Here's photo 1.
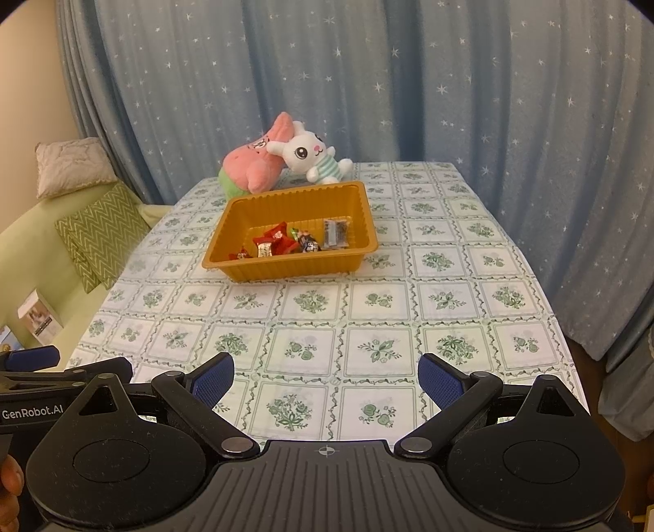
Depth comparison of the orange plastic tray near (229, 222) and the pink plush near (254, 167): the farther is the pink plush.
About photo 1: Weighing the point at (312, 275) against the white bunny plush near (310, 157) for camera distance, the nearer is the point at (312, 275).
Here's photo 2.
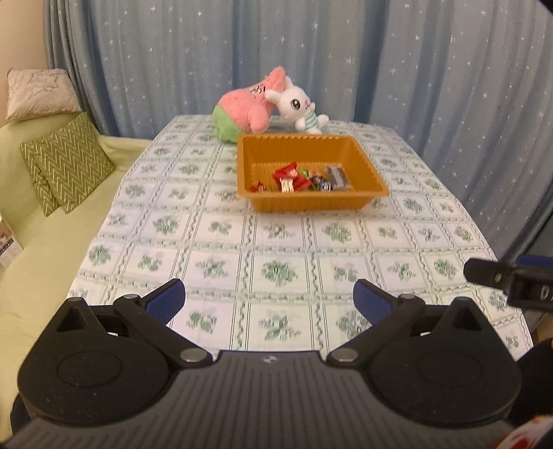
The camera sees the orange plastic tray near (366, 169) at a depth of 49.8 cm.
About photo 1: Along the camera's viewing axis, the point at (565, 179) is 66.2 cm out.
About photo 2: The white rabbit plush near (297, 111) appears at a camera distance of 63.2 cm.
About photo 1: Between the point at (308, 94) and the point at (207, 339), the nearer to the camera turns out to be the point at (207, 339).
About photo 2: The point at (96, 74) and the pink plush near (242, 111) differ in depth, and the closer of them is the pink plush near (242, 111).
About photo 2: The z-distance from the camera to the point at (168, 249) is 39.7 cm.
